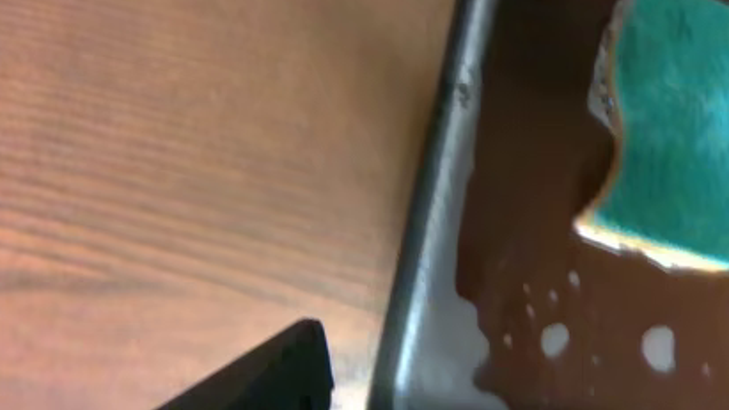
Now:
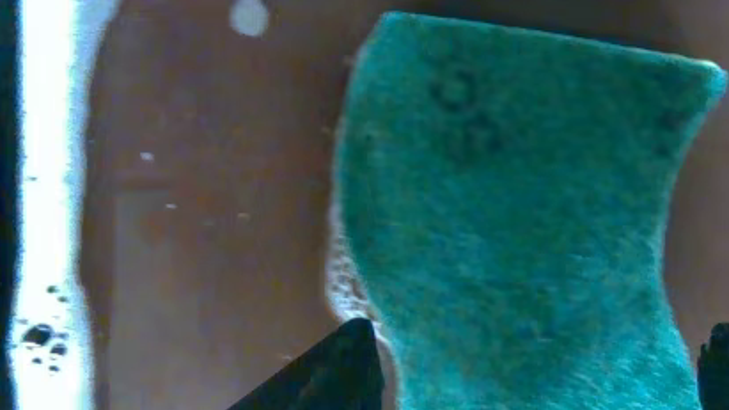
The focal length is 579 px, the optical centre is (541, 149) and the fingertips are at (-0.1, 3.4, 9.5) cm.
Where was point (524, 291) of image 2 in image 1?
[691, 95]
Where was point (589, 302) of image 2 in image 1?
[715, 110]
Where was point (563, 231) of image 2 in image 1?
[710, 77]
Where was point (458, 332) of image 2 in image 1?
[661, 110]
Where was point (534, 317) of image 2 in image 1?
[695, 108]
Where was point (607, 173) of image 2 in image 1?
out of view
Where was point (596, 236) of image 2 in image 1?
[722, 84]
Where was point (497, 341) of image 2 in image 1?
[678, 115]
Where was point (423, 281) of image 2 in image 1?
[649, 87]
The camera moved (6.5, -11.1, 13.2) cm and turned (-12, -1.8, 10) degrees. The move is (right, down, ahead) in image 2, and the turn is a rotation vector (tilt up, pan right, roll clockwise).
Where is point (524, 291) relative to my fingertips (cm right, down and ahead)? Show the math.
Same point in image 1: (691, 95)
Lens distortion: small
Without the rotation = (691, 95) rotated by (12, 1.8, -10) degrees = (695, -61)
Shift in y = -61 - 291 = -352 px
Pixels from centre = -61 - 149 = -210 px
Depth = (focal length · move down - pixels from centre · move ahead) / shift = (579 · (-11.1) - (-210) · 13.2) / (-352) = (-6426.9 - (-2772)) / (-352) = -3654.9 / (-352) = 10.4 cm
Right of the camera = (x - centre x) · depth / focal length = (524 - 541) · 10.4 / 579 = -0.3 cm
Down from the camera = (y - centre y) · depth / focal length = (291 - 149) · 10.4 / 579 = 2.6 cm
From the fingertips = (right, down, depth) - fingertips = (-0.3, 2.6, 10.4) - (-0.1, 3.4, 9.5) = (-0.2, -0.8, 0.9) cm
Between the fingers? maybe
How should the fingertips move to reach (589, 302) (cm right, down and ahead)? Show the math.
Same point in image 1: (715, 110)
Lens distortion: small
Without the rotation = (715, 110) rotated by (12, 1.8, -10) degrees = (722, -49)
Shift in y = -49 - 302 = -351 px
Pixels from centre = -49 - 149 = -198 px
Depth = (focal length · move down - pixels from centre · move ahead) / shift = (579 · (-11.1) - (-198) · 13.2) / (-351) = (-6426.9 - (-2613.6)) / (-351) = -3813.3 / (-351) = 10.9 cm
Right of the camera = (x - centre x) · depth / focal length = (589 - 541) · 10.9 / 579 = 0.9 cm
Down from the camera = (y - centre y) · depth / focal length = (302 - 149) · 10.9 / 579 = 2.9 cm
From the fingertips = (right, down, depth) - fingertips = (0.9, 2.9, 10.9) - (-0.1, 3.4, 9.5) = (1.0, -0.5, 1.4) cm
Between the fingers? maybe
